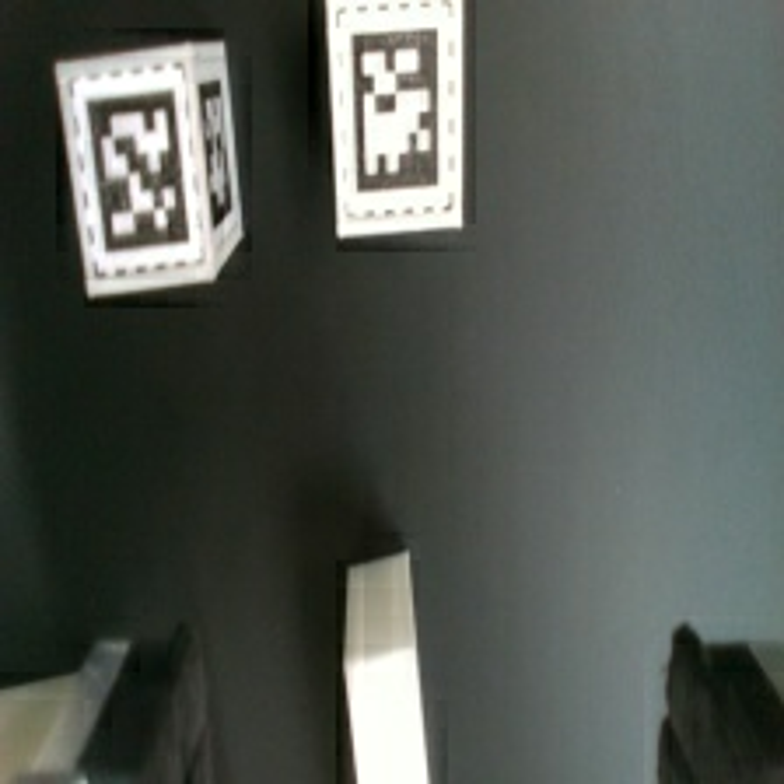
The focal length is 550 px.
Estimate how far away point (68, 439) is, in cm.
17.2
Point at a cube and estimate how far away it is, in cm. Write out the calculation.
Position in the image: (148, 131)
Edges: (71, 180), (234, 157)
Apparent span = √((234 − 71)² + (180 − 157)²) = 165 px
Actual span ≈ 4.0 cm
Depth = focal length × actual span ÷ apparent span = 550 × 4.0 ÷ 165 = 13.3 cm
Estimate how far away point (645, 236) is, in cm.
16.9
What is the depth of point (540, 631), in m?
0.19
